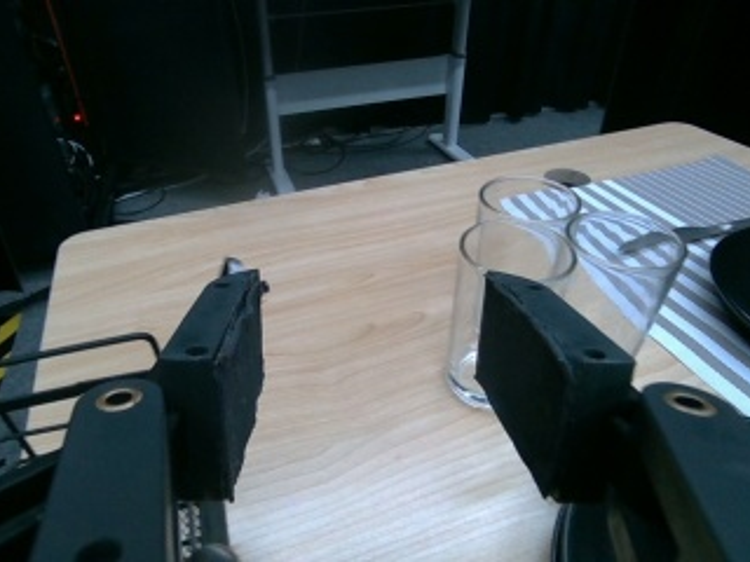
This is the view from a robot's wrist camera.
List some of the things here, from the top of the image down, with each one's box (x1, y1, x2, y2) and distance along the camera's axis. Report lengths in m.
white metal stand: [258, 0, 471, 194]; 1.997 m
clear drinking glass: [478, 176, 581, 227]; 0.349 m
clear drinking glass: [565, 211, 687, 354]; 0.276 m
clear drinking glass: [448, 215, 577, 410]; 0.304 m

